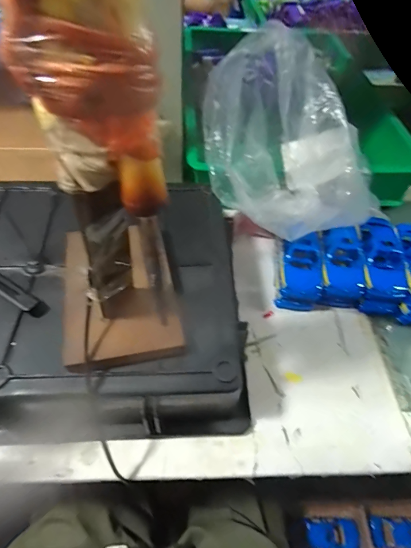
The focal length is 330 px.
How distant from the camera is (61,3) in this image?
0.107 m

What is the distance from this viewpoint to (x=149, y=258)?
19.6 cm

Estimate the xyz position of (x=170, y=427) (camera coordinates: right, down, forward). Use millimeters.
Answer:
(-34, 152, 323)

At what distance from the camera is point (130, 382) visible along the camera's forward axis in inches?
11.02

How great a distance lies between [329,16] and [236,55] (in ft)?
2.311

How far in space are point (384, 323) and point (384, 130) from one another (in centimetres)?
36.5

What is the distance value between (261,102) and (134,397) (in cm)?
38.9

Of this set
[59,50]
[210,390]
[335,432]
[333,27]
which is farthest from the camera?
[333,27]

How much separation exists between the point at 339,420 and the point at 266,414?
0.078m

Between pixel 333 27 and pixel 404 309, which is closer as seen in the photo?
pixel 404 309

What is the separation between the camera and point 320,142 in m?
0.460

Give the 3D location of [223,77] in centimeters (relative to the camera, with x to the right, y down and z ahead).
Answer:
(2.0, -22.2, 37.0)

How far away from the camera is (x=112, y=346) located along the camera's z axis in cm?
28.0

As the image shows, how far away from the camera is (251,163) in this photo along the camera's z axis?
449 mm

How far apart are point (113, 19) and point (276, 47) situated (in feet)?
1.043

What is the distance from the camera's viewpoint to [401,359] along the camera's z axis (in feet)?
1.290

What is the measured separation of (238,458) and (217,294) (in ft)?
0.541

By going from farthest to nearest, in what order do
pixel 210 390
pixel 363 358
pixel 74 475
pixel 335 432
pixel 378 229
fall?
pixel 378 229 → pixel 363 358 → pixel 335 432 → pixel 74 475 → pixel 210 390

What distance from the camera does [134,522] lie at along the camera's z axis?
48.4 centimetres

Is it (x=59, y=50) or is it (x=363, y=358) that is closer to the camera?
(x=59, y=50)

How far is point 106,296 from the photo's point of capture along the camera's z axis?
27.6 cm

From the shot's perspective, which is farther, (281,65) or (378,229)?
(378,229)

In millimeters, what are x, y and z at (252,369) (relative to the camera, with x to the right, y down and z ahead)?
(55, 111, 381)
